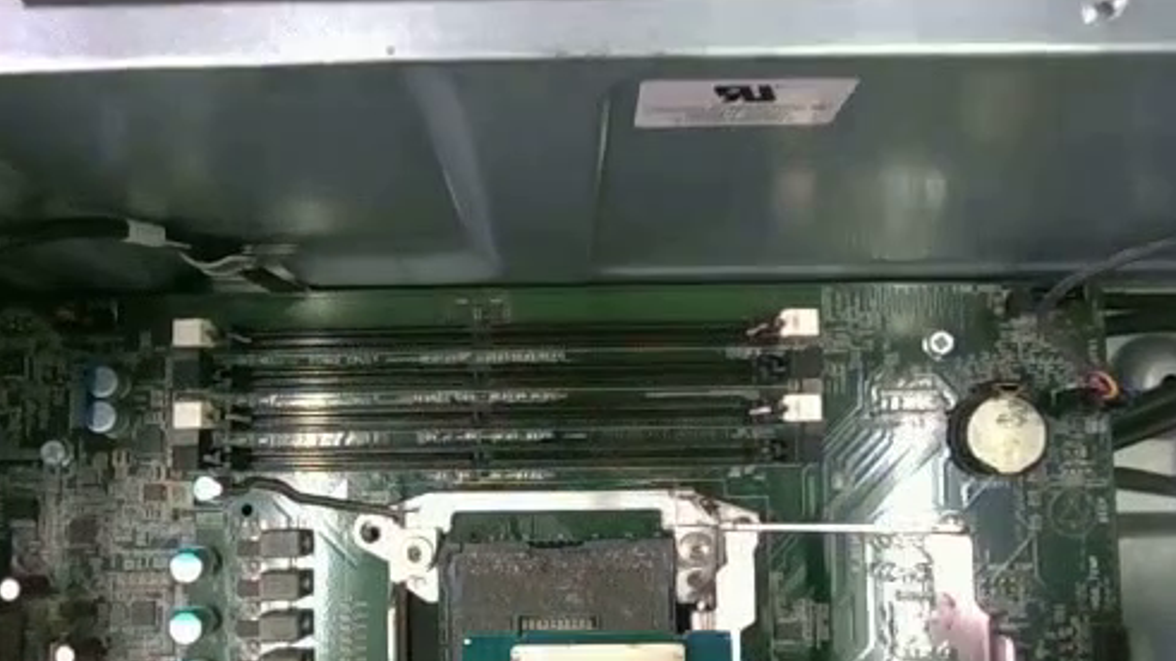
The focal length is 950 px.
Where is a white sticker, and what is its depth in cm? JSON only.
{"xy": [741, 106], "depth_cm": 13.8}
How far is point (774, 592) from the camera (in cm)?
24.0
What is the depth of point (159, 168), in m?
0.16
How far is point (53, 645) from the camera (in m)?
0.24
